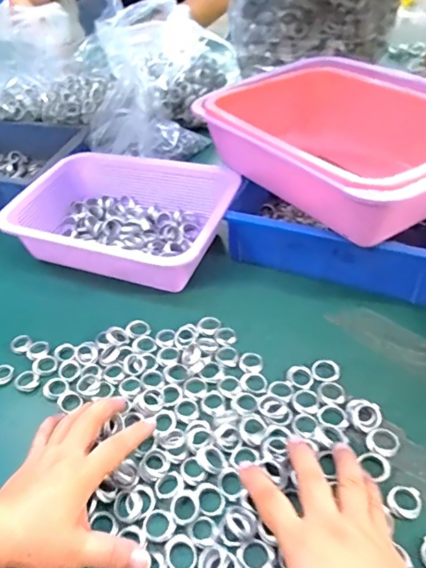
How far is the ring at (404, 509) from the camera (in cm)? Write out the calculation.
Edges: (386, 502), (422, 502)
Real size: about 2.7 cm
Size in the image = 422 - 386 = 36 px
Focal length: about 480 px
Depth = focal length * real size / size in the image = 480 * 2.7 / 36 = 36.0 cm
